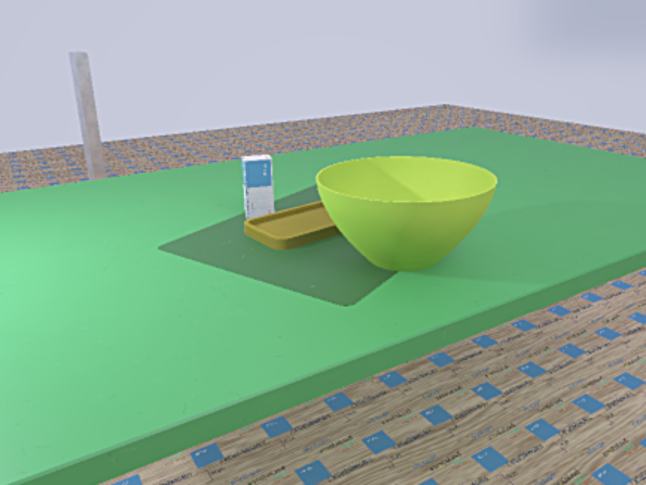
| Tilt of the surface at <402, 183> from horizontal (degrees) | 65 deg |
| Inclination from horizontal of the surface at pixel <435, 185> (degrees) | 65 deg |
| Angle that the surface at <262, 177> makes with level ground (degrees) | 90 deg |
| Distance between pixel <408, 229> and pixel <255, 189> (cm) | 34 cm |
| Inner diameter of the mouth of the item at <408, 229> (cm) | 22 cm |
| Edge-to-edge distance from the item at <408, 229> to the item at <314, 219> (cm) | 5 cm |
